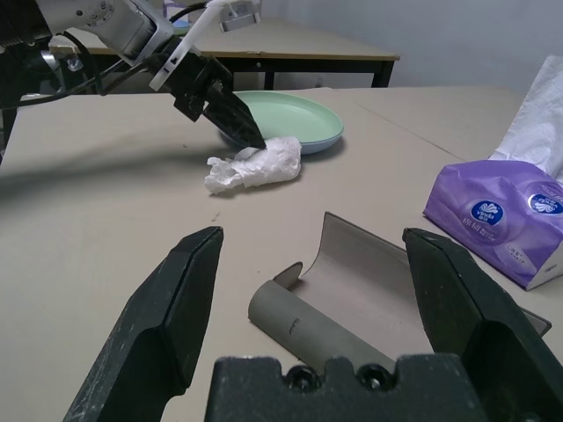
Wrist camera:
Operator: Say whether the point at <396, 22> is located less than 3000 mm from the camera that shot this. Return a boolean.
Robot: true
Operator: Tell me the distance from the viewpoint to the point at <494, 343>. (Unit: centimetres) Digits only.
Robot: 8
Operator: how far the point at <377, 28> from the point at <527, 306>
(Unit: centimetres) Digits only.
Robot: 184
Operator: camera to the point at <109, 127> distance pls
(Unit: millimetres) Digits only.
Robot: 473
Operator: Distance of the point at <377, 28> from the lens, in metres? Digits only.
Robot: 1.77
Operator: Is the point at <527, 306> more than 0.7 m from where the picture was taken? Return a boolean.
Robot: false
